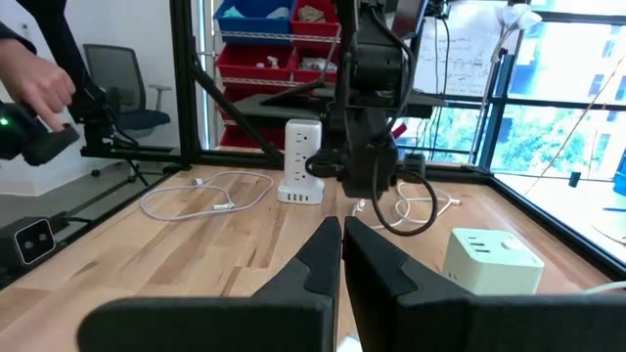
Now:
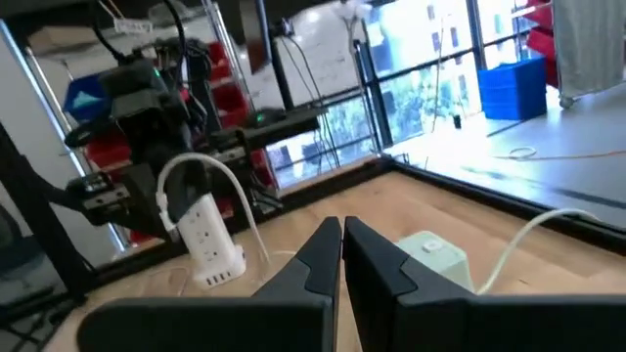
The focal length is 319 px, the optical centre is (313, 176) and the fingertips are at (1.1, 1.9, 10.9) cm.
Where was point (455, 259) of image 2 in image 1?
[532, 264]
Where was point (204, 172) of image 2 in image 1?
[326, 104]
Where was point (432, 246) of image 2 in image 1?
[512, 246]
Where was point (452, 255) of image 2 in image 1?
[530, 260]
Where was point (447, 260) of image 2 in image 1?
[525, 261]
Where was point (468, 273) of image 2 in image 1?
[538, 280]
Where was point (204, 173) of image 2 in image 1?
[326, 105]
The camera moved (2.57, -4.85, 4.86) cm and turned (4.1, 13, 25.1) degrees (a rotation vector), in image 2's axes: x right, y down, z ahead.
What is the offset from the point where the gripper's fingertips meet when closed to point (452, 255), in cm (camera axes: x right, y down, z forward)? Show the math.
Same point in image 1: (530, 260)
Lens distortion: small
Corrected for the turn = (530, 260) rotated by (-4.1, -13, -25.1) degrees = (457, 197)
Shift in y = 197 - 255 = -58 px
Pixels from centre = 197 - 176 = 21 px
Depth = (focal length * move down - pixels from centre * move ahead) / shift = (319 * (-4.85) - 21 * 4.86) / (-58) = (-1547.15 - 102.06) / (-58) = -1649.21 / (-58) = 28.4 cm
Right of the camera = (x - centre x) * depth / focal length = (452 - 313) * 28.4 / 319 = 12.4 cm
Down from the camera = (y - centre y) * depth / focal length = (255 - 176) * 28.4 / 319 = 7.0 cm
Offset = (right, down, depth) - fingertips = (12.4, 7.0, 28.4) - (1.1, 1.9, 10.9) = (11.3, 5.1, 17.5) cm
Between the fingers? no
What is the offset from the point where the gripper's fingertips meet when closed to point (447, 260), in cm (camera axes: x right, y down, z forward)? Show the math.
Same point in image 1: (525, 261)
Lens distortion: small
Corrected for the turn = (525, 261) rotated by (-4.1, -13, -25.1) degrees = (454, 200)
Shift in y = 200 - 260 = -60 px
Pixels from centre = 200 - 176 = 24 px
Depth = (focal length * move down - pixels from centre * move ahead) / shift = (319 * (-4.85) - 24 * 4.86) / (-60) = (-1547.15 - 116.64) / (-60) = -1663.79 / (-60) = 27.7 cm
Right of the camera = (x - centre x) * depth / focal length = (447 - 313) * 27.7 / 319 = 11.6 cm
Down from the camera = (y - centre y) * depth / focal length = (260 - 176) * 27.7 / 319 = 7.3 cm
Offset = (right, down, depth) - fingertips = (11.6, 7.3, 27.7) - (1.1, 1.9, 10.9) = (10.5, 5.4, 16.8) cm
Between the fingers? no
